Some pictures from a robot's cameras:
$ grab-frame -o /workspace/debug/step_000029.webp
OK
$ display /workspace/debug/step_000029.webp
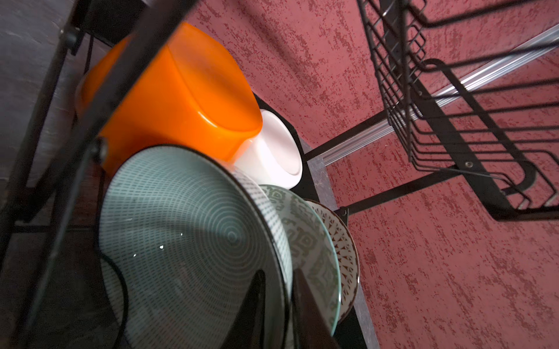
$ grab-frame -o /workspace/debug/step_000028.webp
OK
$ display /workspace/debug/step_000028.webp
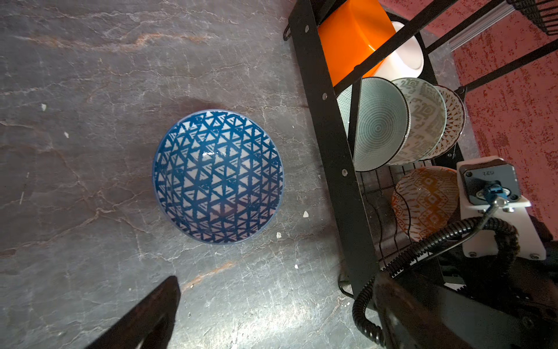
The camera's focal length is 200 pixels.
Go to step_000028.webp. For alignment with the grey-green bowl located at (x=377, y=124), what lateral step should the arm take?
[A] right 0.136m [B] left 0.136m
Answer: [A] right 0.136m
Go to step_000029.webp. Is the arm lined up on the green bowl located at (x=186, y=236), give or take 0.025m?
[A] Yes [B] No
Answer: [B] No
